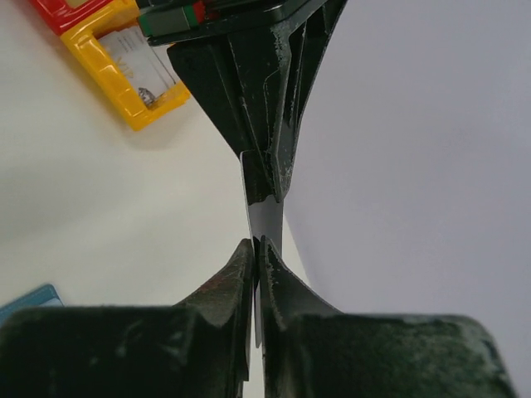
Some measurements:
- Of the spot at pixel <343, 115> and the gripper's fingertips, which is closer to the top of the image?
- the spot at pixel <343, 115>
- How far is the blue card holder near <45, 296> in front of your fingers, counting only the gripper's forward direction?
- 0.038 m
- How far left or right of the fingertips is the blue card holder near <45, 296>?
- left: 0.190 m
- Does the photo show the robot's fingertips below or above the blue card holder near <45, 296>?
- above
